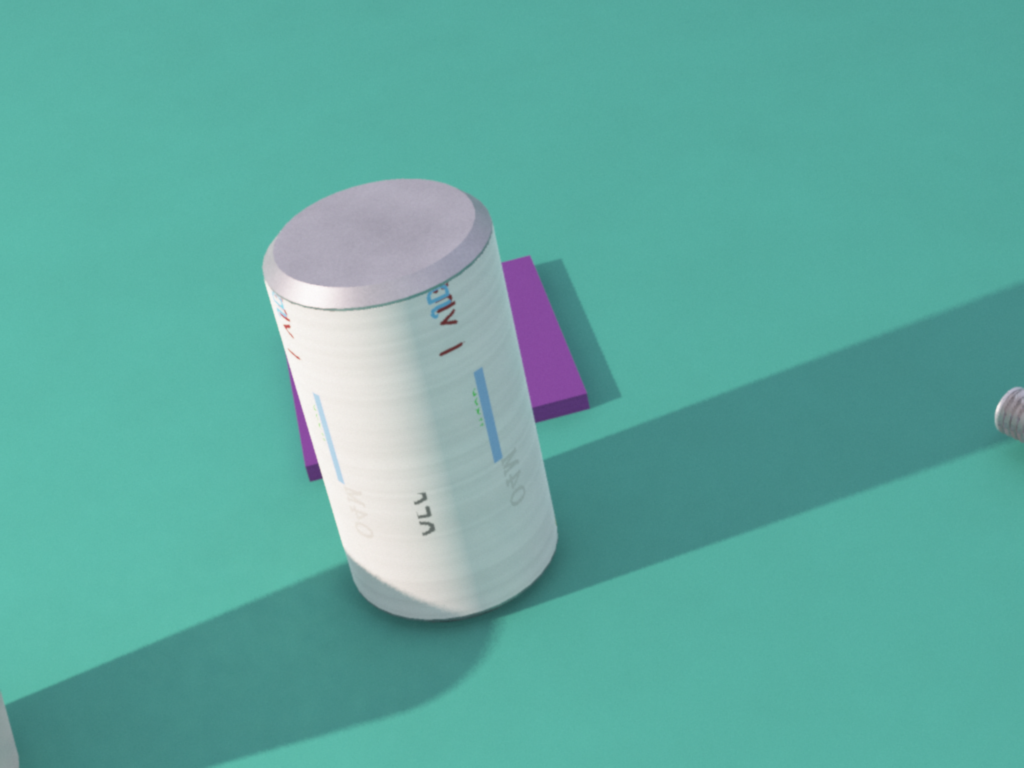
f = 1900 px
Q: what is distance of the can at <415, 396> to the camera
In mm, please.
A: 526 mm, roughly.
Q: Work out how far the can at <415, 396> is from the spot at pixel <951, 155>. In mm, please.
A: It's about 317 mm.
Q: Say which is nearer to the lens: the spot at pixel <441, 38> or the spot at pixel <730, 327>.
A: The closer one is the spot at pixel <730, 327>.
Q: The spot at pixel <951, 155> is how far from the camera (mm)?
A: Approximately 752 mm.
